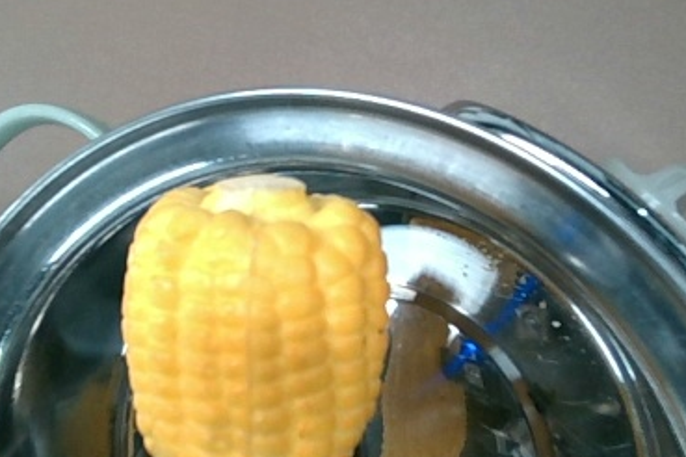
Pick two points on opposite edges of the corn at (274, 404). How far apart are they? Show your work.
Actual size ≈ 4.2 cm
Edges: (132, 404), (376, 404)
Apparent size = 376 − 132 = 244 px
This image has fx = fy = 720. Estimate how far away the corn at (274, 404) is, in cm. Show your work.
Depth = focal length × actual size ÷ apparent size = 720 × 4.2 ÷ 244 = 12.4 cm
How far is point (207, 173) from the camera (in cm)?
18.7
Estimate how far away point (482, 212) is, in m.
0.17
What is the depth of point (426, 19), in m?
0.31
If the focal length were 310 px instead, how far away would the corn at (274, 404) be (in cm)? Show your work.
Depth = focal length × actual size ÷ apparent size = 310 × 4.2 ÷ 244 = 5.3 cm
